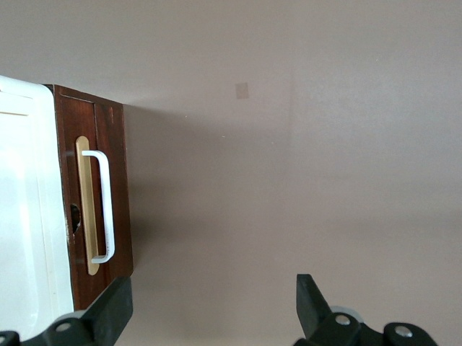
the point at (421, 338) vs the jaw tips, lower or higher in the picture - lower
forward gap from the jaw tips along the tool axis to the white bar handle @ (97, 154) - 24.3 centimeters
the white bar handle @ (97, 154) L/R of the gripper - left
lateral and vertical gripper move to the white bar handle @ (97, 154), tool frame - left 17.9 centimeters, then up 4.5 centimeters
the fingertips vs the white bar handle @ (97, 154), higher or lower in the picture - lower
